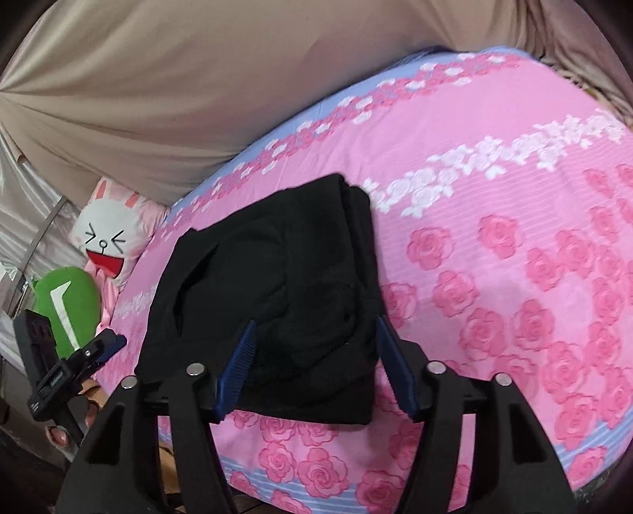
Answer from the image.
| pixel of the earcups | can't see any earcups |
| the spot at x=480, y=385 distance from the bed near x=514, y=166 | 0.217m |
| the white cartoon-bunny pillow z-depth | 0.650m |
